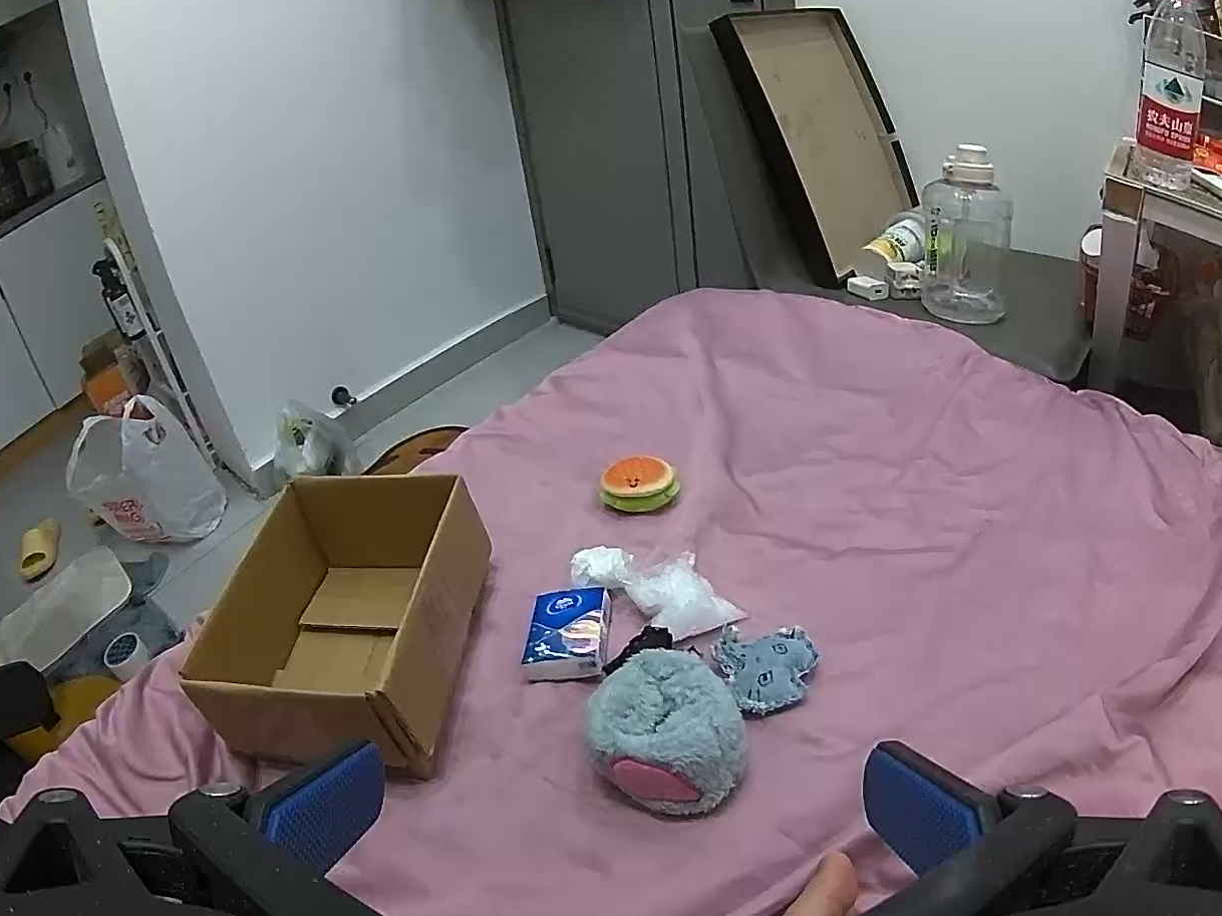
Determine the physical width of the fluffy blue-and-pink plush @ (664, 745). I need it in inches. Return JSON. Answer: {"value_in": 3.8}
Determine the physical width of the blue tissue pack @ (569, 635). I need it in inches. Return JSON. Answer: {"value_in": 2.1}
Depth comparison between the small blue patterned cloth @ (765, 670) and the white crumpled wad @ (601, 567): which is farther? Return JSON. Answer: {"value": "white crumpled wad"}
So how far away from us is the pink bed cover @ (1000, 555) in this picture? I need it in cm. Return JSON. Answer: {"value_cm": 50.1}
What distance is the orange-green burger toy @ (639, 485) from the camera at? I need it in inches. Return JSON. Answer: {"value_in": 23.3}
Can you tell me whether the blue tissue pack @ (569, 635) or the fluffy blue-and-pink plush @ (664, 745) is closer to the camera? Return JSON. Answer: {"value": "fluffy blue-and-pink plush"}
